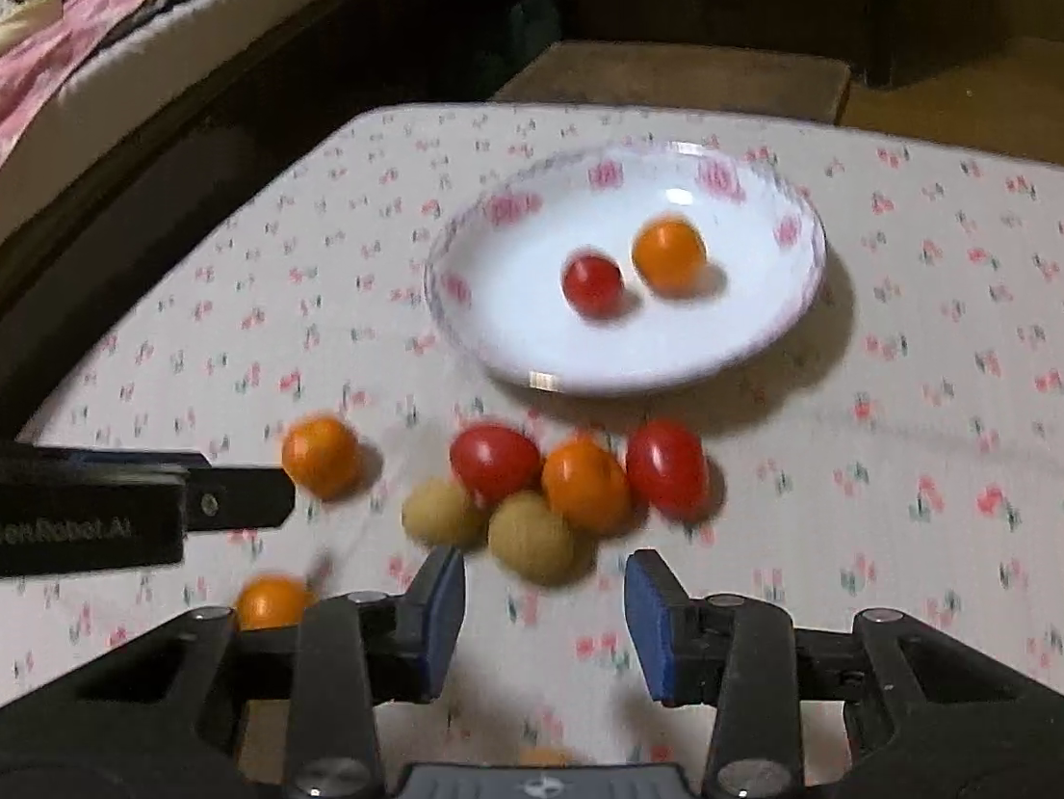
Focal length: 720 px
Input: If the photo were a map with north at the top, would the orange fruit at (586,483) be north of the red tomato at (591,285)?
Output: no
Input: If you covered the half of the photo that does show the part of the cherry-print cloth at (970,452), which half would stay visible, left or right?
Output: left
